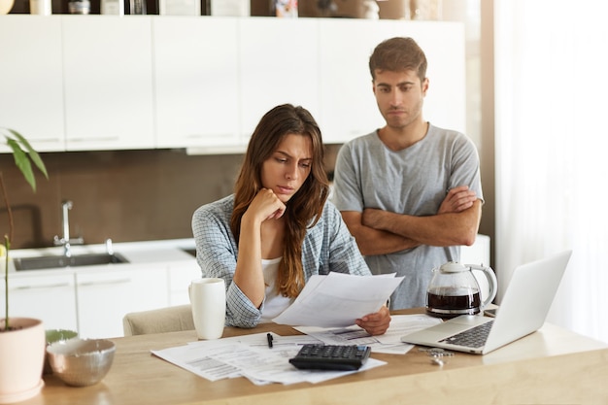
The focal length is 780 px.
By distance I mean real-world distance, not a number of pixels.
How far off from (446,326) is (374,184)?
2.83 ft

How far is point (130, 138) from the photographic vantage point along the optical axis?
4.09 metres

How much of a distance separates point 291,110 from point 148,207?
94.4 inches

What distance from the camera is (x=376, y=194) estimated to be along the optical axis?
9.18ft

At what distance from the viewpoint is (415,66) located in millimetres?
2705

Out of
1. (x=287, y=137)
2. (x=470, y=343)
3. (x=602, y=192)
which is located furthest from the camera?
(x=602, y=192)

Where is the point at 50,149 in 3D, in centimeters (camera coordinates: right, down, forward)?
(-129, -27, 398)

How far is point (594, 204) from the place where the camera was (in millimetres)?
3838

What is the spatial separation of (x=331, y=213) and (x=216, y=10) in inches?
85.8

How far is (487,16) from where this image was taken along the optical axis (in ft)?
15.9

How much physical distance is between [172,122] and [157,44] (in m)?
0.41

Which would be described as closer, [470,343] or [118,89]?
[470,343]

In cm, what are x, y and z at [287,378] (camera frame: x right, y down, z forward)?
(-4, 37, 165)

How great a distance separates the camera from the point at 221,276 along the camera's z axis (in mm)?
2150

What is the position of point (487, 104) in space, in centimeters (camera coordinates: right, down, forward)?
(115, -62, 491)

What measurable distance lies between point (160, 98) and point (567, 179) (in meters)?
2.16

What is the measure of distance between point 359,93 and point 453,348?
2.75 meters

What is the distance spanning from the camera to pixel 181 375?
169cm

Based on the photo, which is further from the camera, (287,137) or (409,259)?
(409,259)

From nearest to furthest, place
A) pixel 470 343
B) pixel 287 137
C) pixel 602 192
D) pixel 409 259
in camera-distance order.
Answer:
1. pixel 470 343
2. pixel 287 137
3. pixel 409 259
4. pixel 602 192

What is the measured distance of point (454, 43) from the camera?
4.64 meters

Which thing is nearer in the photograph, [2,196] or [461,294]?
[461,294]

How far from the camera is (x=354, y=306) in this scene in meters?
2.00
